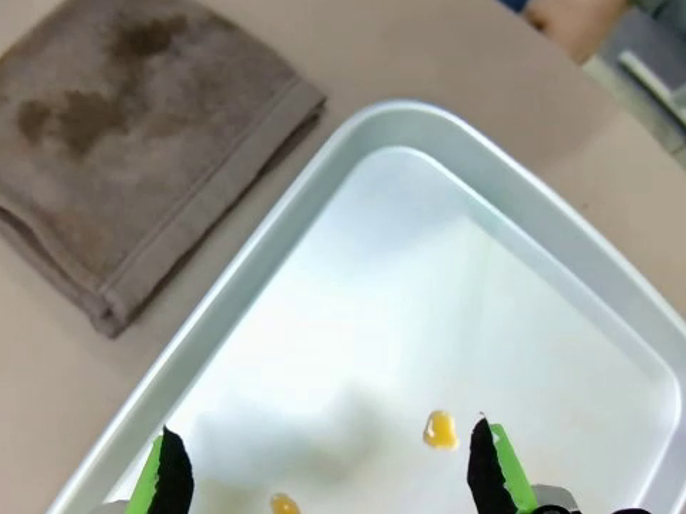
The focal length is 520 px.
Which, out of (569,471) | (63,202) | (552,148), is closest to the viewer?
(63,202)

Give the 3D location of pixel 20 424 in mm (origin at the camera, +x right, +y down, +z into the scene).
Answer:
(-158, 81, 215)

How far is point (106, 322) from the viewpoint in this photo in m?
0.230

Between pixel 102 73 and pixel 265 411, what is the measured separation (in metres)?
0.196

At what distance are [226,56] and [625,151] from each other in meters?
0.264

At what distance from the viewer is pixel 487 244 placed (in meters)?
0.281

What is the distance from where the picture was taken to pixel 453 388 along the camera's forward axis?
0.260 metres

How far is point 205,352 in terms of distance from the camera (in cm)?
23.2

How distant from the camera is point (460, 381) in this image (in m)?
0.262

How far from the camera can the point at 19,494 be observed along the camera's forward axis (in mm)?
206

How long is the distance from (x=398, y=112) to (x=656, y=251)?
0.200 m

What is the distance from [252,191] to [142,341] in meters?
0.093

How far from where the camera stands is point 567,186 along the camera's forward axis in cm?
30.3

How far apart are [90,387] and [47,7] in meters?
0.230

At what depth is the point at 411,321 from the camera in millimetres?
263

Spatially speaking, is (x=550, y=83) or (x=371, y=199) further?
(x=550, y=83)

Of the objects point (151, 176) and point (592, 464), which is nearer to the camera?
point (151, 176)

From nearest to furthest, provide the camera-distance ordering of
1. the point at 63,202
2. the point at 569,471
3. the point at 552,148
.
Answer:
the point at 63,202 < the point at 569,471 < the point at 552,148

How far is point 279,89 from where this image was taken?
0.260m

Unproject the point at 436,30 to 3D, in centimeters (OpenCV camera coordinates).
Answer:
(6.0, -14.3, 30.9)

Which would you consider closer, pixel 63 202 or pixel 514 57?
pixel 63 202

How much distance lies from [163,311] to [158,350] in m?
0.019

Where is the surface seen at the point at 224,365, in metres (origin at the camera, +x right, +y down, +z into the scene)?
(-0.055, 0.051, 0.238)
